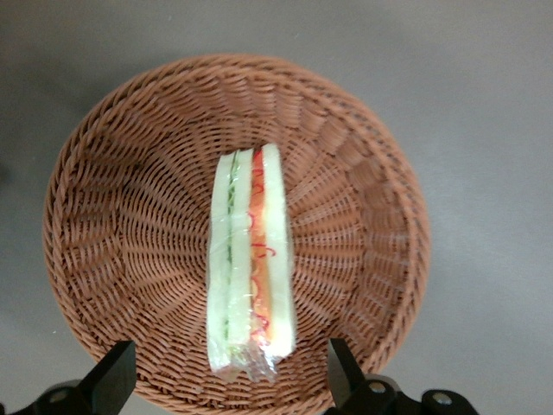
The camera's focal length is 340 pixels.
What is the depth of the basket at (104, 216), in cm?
25.3
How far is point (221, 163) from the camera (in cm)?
25.2
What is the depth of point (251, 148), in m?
0.27
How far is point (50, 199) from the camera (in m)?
0.24
